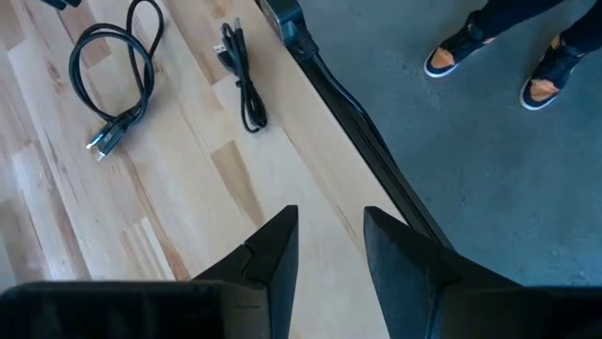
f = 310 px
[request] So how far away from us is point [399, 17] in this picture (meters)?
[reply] The depth is 1.267 m.
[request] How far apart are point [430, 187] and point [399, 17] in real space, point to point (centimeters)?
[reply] Roughly 72.6 cm in a straight line.
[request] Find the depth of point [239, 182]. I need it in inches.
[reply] Roughly 12.9 in.
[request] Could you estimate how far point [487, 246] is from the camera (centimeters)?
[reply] 103.6 cm.
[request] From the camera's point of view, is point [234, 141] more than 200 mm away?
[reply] Yes
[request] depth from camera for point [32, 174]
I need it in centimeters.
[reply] The depth is 37.0 cm.
